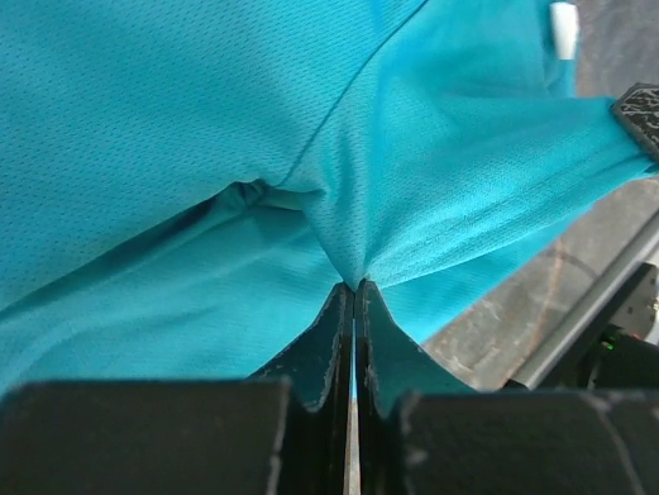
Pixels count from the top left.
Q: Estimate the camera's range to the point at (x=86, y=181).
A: 12.1 centimetres
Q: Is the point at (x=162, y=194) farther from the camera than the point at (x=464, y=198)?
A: no
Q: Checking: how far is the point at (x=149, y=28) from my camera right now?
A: 12.2 centimetres
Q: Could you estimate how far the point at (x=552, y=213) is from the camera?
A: 16.7 centimetres
